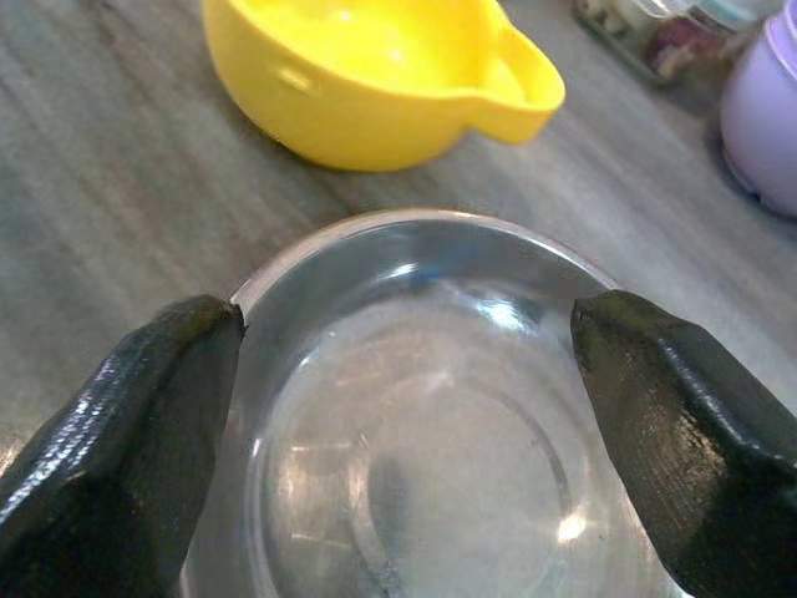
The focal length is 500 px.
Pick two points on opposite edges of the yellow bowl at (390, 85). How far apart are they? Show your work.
Actual size ≈ 11.2 cm
Opposite edges: (226, 85), (563, 85)
Size in pixels = 563 - 226 = 337 px
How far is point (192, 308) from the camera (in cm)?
8.3
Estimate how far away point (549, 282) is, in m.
0.161
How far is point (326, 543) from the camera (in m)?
0.125
